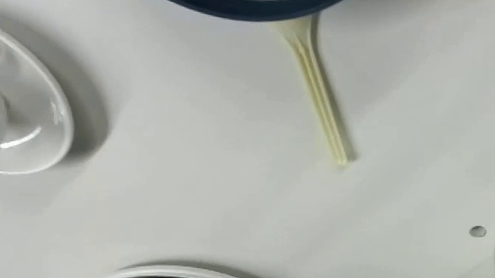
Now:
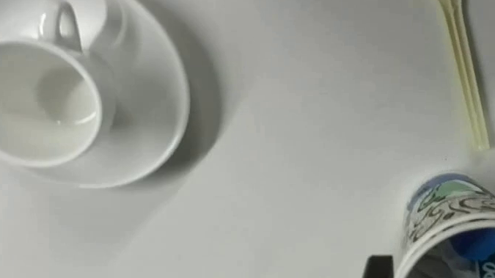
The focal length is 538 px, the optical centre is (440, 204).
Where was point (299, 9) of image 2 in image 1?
[161, 41]
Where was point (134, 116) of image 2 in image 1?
[28, 117]
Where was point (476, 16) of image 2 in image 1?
[327, 55]
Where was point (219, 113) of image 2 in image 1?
[105, 118]
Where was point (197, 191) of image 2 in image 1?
[99, 173]
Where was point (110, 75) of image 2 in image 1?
out of view
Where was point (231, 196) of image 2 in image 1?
[128, 179]
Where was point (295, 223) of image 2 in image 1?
[187, 201]
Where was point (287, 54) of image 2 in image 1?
[156, 76]
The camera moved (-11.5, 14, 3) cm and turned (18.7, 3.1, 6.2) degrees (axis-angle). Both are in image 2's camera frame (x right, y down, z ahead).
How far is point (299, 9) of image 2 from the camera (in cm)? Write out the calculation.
Match in image 1: (161, 41)
Lens distortion: small
Corrected for the turn = (161, 41) rotated by (-18.7, -3.1, -6.2) degrees = (127, 251)
Shift in y = 251 - 9 = 242 px
Pixels from centre = 251 - 204 = 47 px
Depth = (focal length * move down - pixels from centre * move ahead) / shift = (538 * 14 - 47 * 3) / 242 = (7532 - 141) / 242 = 7391 / 242 = 30.5 cm
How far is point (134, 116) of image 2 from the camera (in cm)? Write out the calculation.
Match in image 1: (28, 117)
Lens distortion: small
Corrected for the turn = (28, 117) rotated by (-18.7, -3.1, -6.2) degrees = (-25, 344)
Shift in y = 344 - 116 = 228 px
Pixels from centre = 344 - 204 = 140 px
Depth = (focal length * move down - pixels from centre * move ahead) / shift = (538 * 14 - 140 * 3) / 228 = (7532 - 420) / 228 = 7112 / 228 = 31.2 cm
